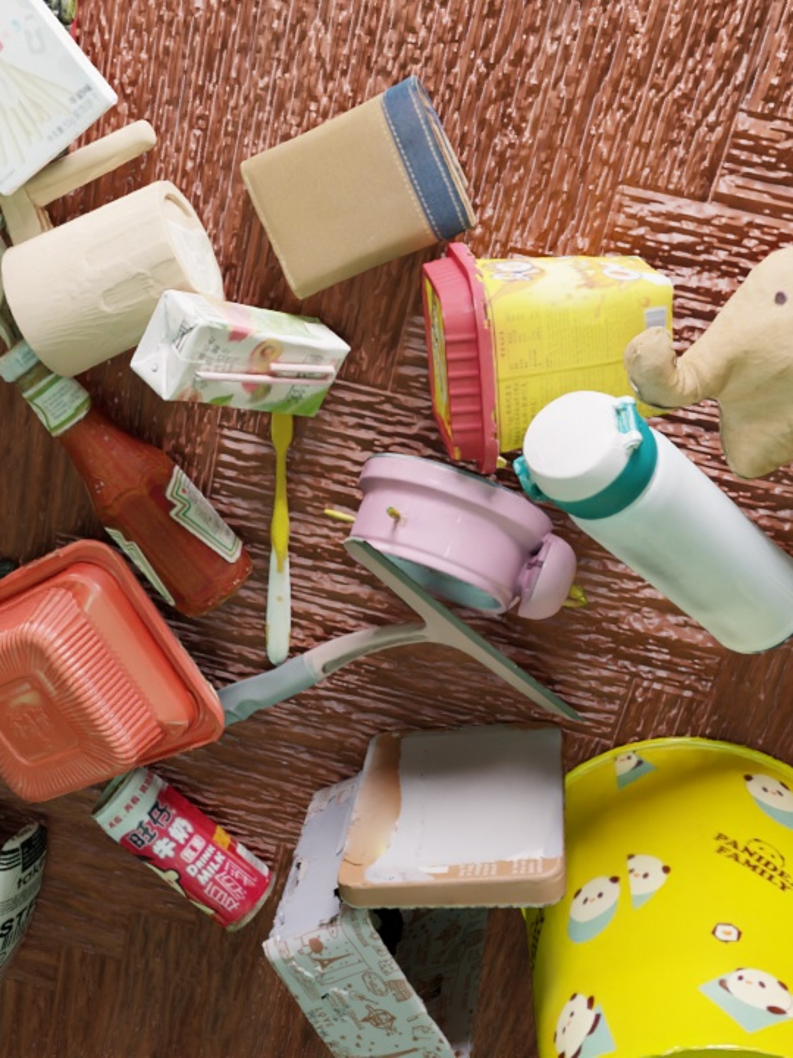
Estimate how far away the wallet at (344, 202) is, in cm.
77.2
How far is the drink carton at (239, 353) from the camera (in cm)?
77.8
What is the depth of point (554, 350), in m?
0.695
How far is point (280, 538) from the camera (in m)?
0.869
